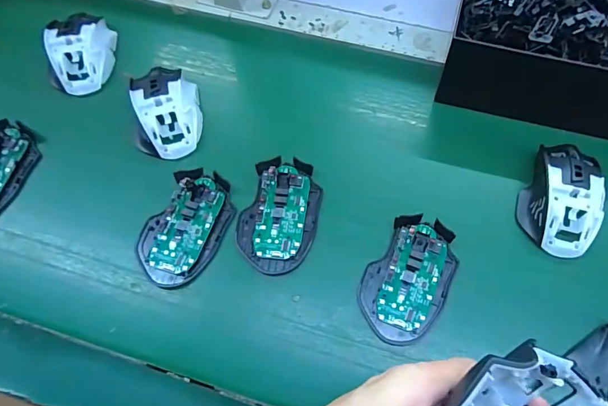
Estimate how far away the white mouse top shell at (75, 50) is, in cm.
47.4
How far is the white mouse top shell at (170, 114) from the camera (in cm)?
43.9
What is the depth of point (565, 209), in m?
0.373
